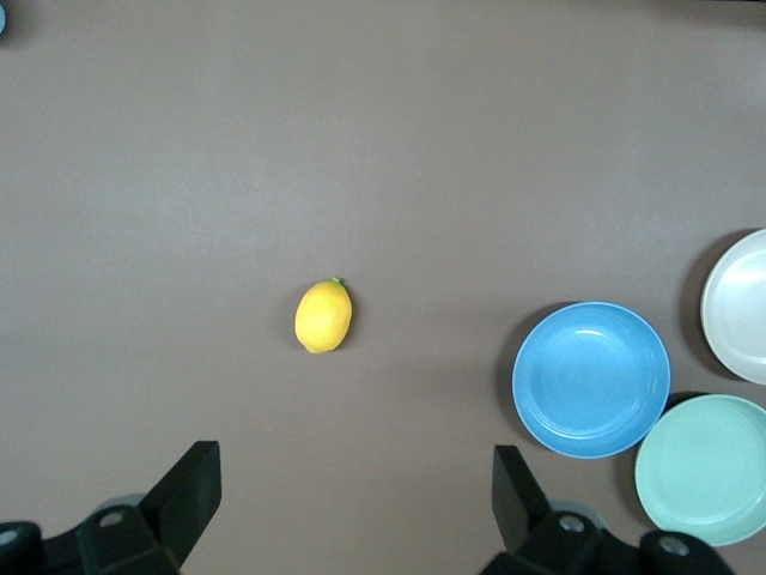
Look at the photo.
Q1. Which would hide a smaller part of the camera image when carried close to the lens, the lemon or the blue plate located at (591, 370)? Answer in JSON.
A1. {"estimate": "the lemon"}

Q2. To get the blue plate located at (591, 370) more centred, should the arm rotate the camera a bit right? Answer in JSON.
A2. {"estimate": "yes"}

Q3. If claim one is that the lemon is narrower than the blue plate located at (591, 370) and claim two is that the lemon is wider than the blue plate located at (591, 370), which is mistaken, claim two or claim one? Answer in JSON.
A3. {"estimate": "claim two"}

